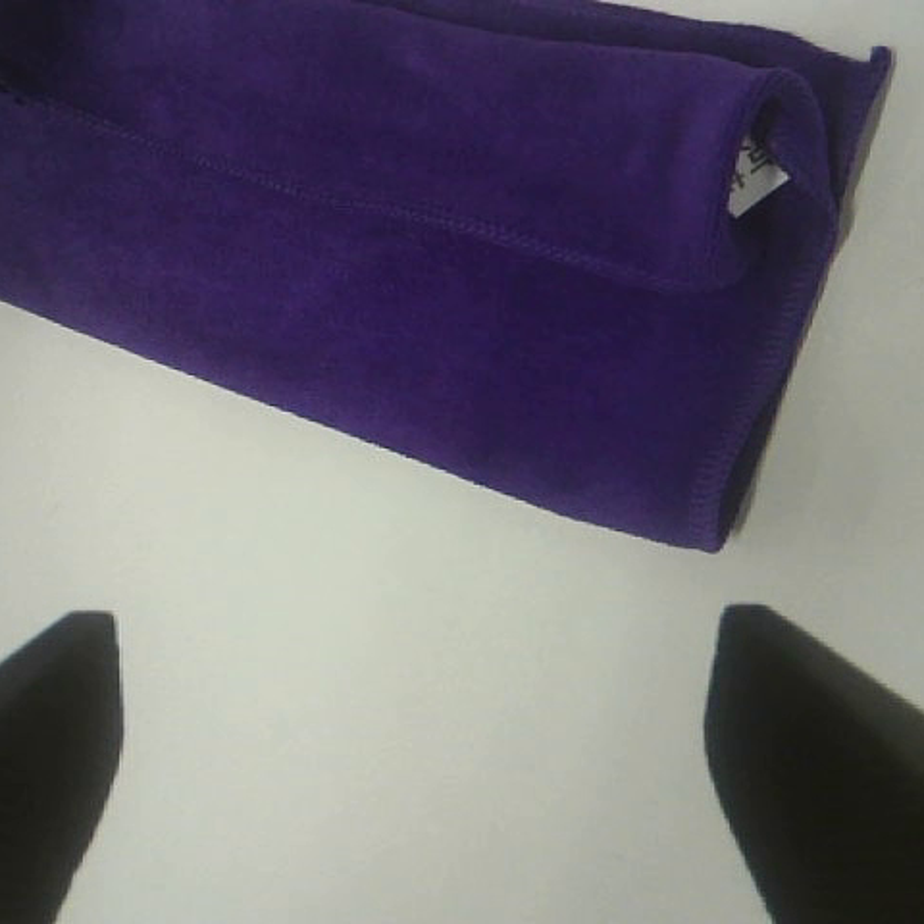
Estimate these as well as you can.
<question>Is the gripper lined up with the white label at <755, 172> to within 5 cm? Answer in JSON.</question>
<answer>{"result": false}</answer>
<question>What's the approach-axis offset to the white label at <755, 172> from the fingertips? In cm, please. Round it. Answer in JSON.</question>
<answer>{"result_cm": 14}</answer>
